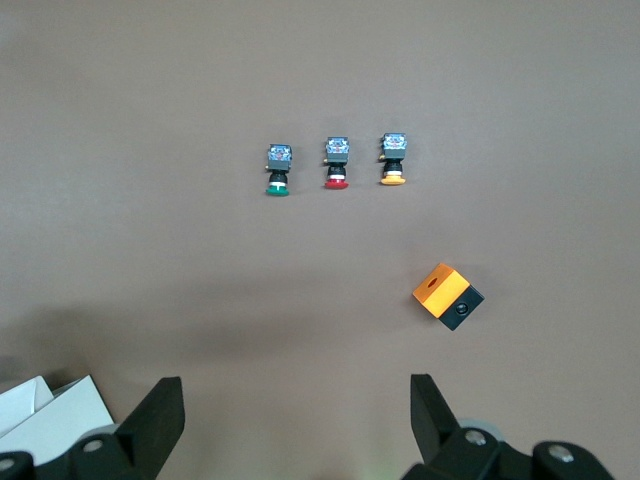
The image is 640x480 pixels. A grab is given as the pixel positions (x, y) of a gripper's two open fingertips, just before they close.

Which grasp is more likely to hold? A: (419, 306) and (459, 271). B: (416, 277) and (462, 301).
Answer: A

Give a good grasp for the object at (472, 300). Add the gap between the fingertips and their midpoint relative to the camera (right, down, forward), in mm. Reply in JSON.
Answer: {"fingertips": [[433, 319], [458, 268]], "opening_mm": 90, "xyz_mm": [195, 84, 610]}

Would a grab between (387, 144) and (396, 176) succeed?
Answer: No

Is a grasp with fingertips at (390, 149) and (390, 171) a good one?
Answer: No

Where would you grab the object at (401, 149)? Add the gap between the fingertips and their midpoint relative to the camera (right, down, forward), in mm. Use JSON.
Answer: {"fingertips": [[375, 160], [408, 160]], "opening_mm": 55, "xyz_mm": [113, -132, 629]}

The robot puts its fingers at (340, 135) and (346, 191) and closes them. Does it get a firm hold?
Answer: Yes

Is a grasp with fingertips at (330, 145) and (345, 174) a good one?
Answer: No

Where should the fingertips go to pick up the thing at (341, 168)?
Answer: [[321, 164], [353, 164]]

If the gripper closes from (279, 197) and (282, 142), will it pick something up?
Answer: Yes

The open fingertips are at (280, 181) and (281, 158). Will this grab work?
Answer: No

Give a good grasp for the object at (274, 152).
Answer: [[259, 167], [296, 171]]

